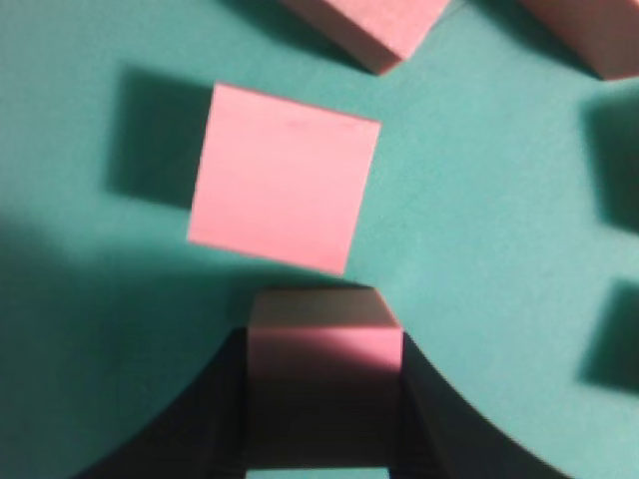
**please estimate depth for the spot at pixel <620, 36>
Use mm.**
98

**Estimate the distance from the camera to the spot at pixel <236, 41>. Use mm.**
112

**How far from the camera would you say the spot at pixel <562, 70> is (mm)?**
117

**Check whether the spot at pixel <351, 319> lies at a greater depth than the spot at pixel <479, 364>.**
no

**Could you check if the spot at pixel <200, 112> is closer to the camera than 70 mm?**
no

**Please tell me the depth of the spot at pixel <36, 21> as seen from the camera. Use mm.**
110

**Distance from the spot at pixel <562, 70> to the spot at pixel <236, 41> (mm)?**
77

